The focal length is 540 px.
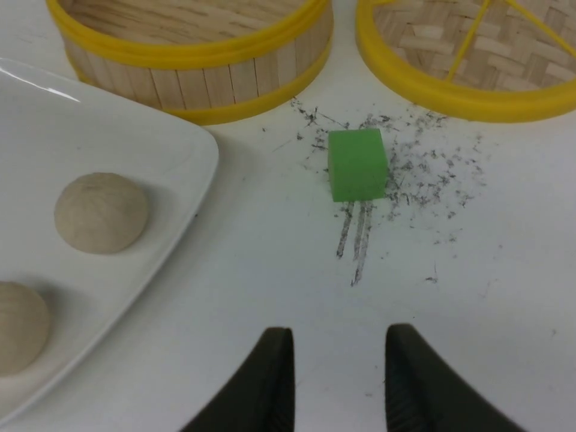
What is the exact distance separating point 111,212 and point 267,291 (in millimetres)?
102

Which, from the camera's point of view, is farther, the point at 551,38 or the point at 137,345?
the point at 551,38

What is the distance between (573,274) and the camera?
32.4 centimetres

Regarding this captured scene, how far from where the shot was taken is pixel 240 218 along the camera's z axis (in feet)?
1.19

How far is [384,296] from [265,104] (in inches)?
7.09

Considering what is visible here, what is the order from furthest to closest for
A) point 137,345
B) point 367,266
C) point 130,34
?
point 130,34
point 367,266
point 137,345

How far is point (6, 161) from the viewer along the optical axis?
0.39 m

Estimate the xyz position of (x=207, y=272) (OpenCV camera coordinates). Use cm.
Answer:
(-5.0, 3.5, 33.8)

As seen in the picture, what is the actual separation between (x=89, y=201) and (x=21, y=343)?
0.276 ft

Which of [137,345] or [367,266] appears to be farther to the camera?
[367,266]

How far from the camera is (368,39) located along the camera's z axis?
17.50 inches

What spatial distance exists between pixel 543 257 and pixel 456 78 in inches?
6.03

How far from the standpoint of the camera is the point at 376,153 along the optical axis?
345 mm

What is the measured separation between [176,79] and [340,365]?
22.2cm

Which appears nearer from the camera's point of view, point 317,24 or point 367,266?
point 367,266

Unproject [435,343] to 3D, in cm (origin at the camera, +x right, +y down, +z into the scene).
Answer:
(8.3, 7.2, 30.2)

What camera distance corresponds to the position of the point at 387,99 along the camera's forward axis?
42.6 centimetres

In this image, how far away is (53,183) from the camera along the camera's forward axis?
379mm

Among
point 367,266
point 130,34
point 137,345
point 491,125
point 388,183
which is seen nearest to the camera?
point 137,345

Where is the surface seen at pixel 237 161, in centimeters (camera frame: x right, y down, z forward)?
(-3.6, -3.9, 39.3)

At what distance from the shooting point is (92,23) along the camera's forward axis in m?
0.45

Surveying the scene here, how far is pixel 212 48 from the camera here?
0.37 m
